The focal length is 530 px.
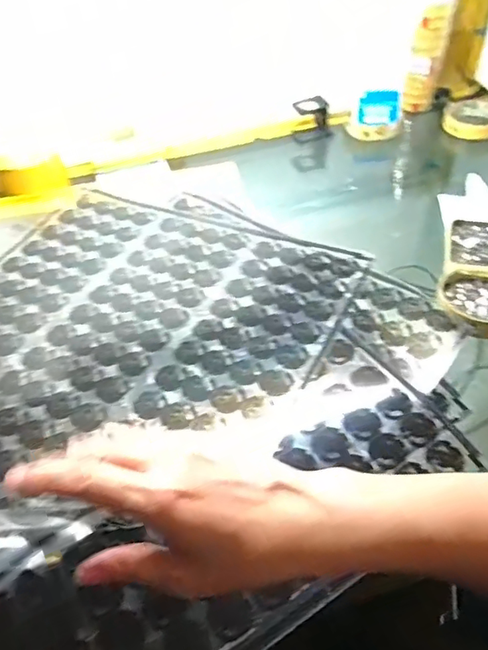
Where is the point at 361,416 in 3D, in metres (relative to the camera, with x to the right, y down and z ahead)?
(0.098, 0.077, 0.435)

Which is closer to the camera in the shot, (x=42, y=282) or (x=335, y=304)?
(x=335, y=304)

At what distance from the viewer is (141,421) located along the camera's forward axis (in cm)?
44.4

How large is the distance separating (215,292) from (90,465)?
13.08 inches

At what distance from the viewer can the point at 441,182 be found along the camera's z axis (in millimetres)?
1061

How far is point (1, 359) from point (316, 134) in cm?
57.4

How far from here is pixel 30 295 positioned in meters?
0.576

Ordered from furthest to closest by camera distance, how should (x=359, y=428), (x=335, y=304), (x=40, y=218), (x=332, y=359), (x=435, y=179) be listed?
1. (x=435, y=179)
2. (x=40, y=218)
3. (x=335, y=304)
4. (x=332, y=359)
5. (x=359, y=428)

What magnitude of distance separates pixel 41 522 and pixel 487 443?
0.592m

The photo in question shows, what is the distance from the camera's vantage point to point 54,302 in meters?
0.564

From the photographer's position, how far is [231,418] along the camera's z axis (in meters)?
0.437

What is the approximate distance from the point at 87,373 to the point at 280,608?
0.881 ft

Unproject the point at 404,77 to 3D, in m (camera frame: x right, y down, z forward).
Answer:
(0.253, -0.387, 0.853)

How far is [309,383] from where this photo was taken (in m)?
0.464

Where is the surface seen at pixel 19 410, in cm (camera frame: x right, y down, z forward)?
(-19.9, 7.6, 46.2)

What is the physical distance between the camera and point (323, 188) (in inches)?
34.49

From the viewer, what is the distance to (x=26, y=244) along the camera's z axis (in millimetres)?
649

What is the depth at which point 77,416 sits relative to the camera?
17.87 inches

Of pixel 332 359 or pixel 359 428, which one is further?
pixel 332 359

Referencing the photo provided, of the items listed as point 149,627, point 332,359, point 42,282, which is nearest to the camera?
point 149,627

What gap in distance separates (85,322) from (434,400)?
1.134ft

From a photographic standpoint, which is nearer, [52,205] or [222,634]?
[222,634]

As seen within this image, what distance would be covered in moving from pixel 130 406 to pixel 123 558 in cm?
21.2
